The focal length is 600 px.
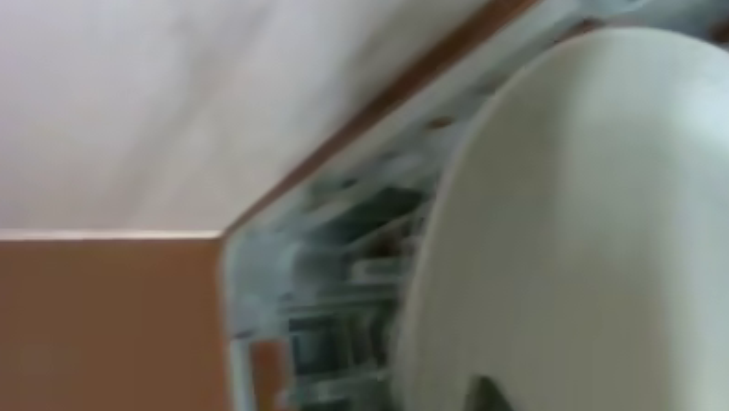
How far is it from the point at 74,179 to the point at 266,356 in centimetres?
24.1

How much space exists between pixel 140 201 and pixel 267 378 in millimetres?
259

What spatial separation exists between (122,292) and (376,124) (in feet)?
1.503

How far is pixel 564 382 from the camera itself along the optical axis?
0.409 feet

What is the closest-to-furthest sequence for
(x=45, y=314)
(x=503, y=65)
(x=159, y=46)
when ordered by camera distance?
(x=503, y=65) → (x=159, y=46) → (x=45, y=314)

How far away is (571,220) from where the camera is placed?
130 mm

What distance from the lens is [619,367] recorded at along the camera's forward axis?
0.132 m

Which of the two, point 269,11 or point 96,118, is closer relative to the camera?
point 269,11

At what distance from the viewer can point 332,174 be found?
0.329m

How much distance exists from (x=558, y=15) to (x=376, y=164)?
0.136m

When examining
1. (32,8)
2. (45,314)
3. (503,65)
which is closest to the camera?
(503,65)

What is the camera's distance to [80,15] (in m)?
0.332

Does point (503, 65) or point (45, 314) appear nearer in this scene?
point (503, 65)

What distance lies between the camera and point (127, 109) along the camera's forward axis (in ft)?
1.423

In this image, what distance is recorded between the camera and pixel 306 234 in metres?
0.407

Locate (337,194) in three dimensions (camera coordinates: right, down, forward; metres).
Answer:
(-0.014, -0.006, 0.349)

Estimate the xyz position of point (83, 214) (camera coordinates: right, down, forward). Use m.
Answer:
(-0.263, 0.008, 0.601)

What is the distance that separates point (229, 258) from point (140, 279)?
283 millimetres

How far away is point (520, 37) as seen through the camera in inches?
8.43

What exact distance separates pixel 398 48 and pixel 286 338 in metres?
0.213

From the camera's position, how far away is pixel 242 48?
376 mm

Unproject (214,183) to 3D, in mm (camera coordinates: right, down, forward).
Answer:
(-137, -21, 579)
